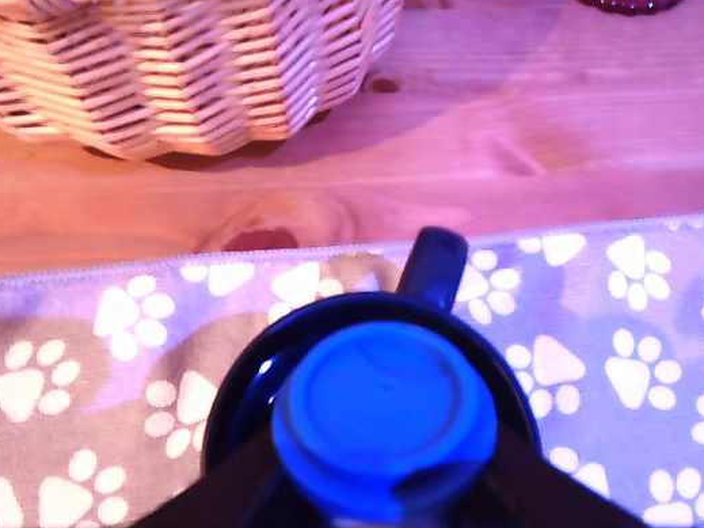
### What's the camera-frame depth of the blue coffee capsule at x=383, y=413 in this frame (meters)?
0.091 meters from the camera.

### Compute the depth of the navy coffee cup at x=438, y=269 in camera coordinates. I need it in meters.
About 0.174 meters.

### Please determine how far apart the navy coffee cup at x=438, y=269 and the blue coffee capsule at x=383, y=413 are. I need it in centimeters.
roughly 8.8 centimeters

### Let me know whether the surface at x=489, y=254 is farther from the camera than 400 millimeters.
No.

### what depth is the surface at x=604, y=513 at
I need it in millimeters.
About 77 millimeters.

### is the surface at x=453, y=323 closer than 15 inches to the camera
Yes.

